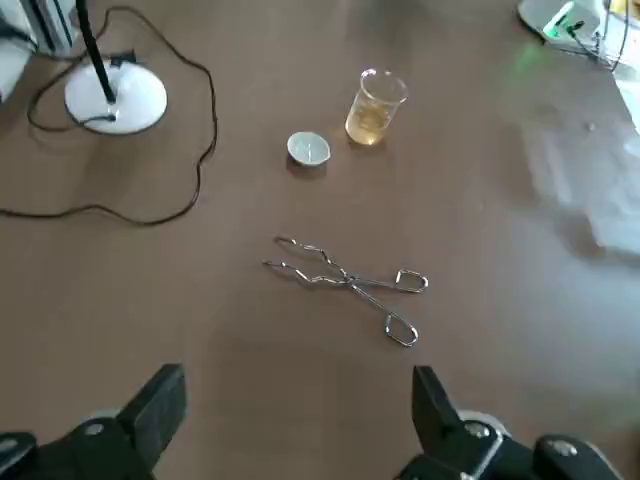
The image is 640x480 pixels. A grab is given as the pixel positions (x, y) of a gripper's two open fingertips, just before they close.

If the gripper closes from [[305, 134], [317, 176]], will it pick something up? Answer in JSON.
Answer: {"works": true}

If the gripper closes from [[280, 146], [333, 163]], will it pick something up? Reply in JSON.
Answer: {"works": true}

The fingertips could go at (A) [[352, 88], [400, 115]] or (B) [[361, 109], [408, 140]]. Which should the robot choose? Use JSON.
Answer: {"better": "A", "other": "finger_hits_object"}

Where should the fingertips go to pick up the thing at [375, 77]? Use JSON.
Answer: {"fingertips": [[351, 89], [402, 113]]}

